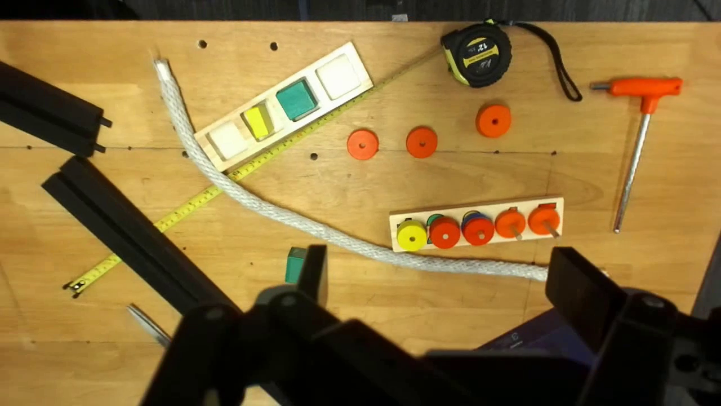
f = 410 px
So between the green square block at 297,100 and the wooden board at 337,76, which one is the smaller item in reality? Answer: the green square block
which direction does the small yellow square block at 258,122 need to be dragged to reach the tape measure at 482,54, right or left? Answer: right
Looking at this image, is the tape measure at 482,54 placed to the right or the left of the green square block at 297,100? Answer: right
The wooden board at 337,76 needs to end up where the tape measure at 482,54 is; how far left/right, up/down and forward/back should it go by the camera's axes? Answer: right: 150 mm / up: 9 mm / back: 41 mm
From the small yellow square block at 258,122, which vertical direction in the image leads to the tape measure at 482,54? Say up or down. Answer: up
